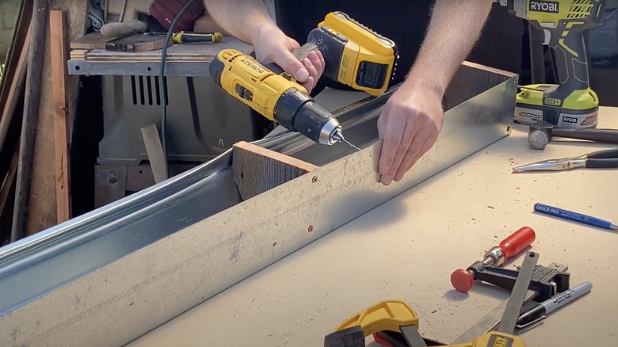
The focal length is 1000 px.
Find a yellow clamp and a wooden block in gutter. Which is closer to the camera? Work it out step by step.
Yellow clamp: at (382, 318), depth ≈ 93.4 cm
Wooden block in gutter: at (264, 169), depth ≈ 110.6 cm
Compare the depths: 93.4 < 110.6
Answer: yellow clamp
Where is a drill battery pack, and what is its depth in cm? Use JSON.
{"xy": [353, 53], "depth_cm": 131.6}
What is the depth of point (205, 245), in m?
0.99
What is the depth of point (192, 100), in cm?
183.3
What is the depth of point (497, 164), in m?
1.31
